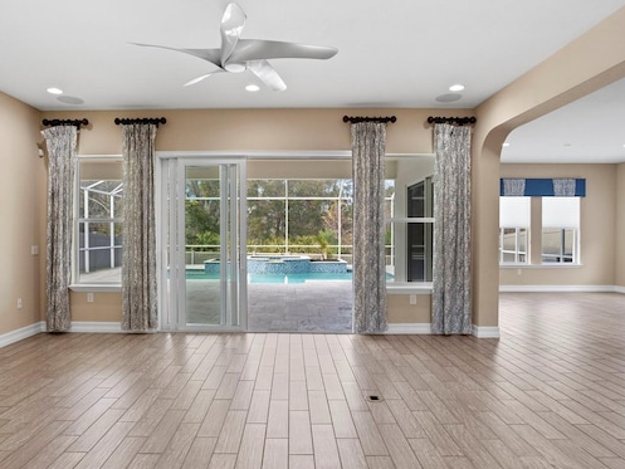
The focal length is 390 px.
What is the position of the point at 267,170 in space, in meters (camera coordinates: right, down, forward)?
(-1.24, -1.71, 10.40)

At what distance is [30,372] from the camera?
3462mm

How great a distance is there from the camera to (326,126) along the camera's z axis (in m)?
5.13

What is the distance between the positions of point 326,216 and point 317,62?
14024 mm

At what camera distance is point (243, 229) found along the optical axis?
5.07 meters

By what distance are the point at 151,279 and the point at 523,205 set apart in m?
8.23

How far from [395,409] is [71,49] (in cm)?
406

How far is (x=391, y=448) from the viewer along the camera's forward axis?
7.86ft

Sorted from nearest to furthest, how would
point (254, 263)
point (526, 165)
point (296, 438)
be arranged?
1. point (296, 438)
2. point (526, 165)
3. point (254, 263)

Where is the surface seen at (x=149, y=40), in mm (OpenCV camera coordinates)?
(-1417, -1668, 3303)

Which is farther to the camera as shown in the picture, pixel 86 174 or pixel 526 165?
pixel 526 165

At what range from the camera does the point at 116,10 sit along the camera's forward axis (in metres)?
2.82

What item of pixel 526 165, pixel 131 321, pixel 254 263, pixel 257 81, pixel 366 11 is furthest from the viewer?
pixel 254 263

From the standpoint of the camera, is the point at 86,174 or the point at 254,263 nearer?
the point at 86,174

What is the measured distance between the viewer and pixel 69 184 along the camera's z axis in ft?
16.1

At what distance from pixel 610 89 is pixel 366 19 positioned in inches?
127

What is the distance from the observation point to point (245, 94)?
4559 millimetres

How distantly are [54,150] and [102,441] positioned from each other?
405 cm

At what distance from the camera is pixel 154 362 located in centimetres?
383

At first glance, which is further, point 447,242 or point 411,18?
point 447,242

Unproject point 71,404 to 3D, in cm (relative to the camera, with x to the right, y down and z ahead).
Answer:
(-185, 130, 285)

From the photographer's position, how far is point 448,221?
5166mm

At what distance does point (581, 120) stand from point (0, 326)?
26.0ft
